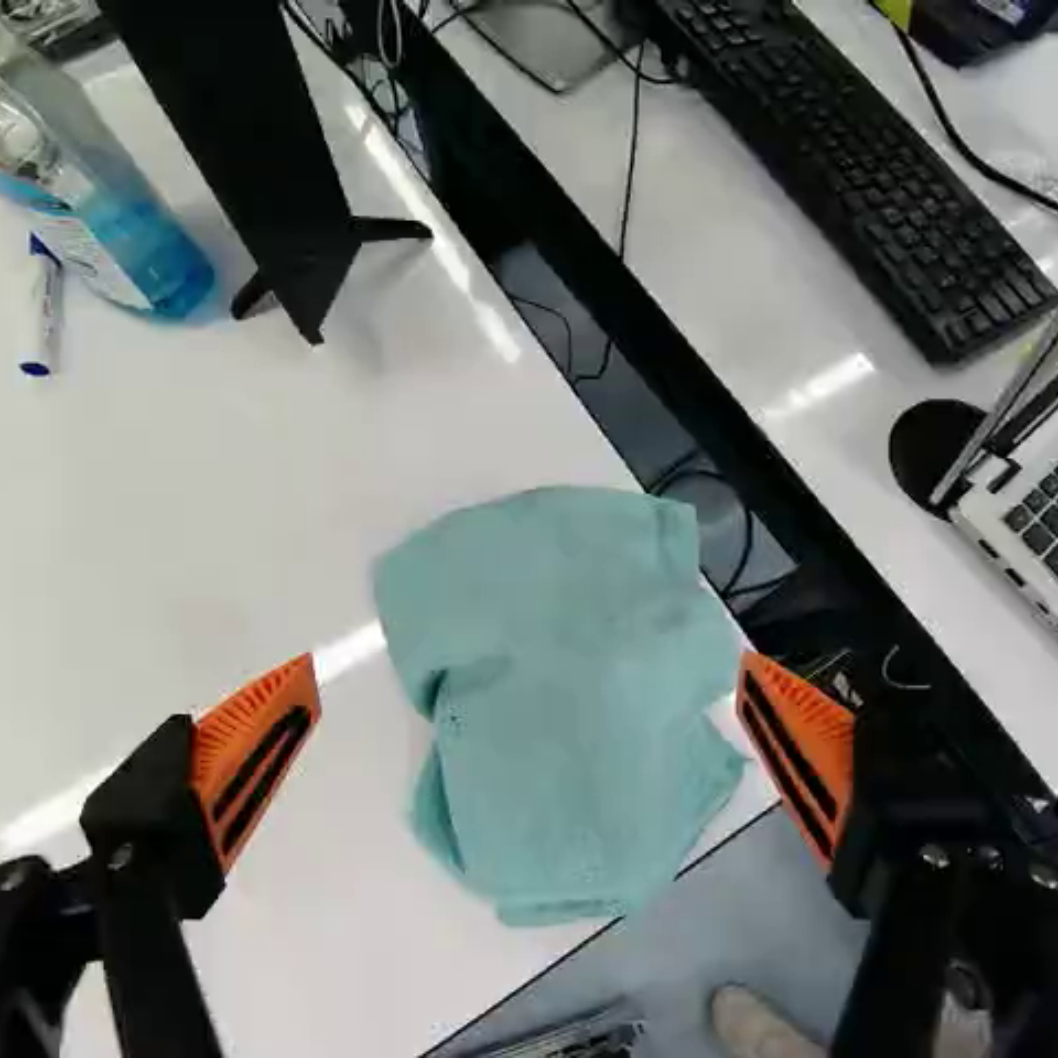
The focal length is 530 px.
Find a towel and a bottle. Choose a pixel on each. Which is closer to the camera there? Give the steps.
Towel: pixel (560, 644), depth: about 30.0 cm
Bottle: pixel (18, 120), depth: about 24.9 cm
Depths: 24.9 < 30.0
Closer to the camera: bottle
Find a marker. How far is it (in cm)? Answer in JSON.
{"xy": [38, 364], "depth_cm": 35.1}
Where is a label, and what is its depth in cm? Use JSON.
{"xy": [71, 241], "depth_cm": 29.9}
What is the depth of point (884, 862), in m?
0.106
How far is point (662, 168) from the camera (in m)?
0.406
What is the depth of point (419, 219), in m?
0.396
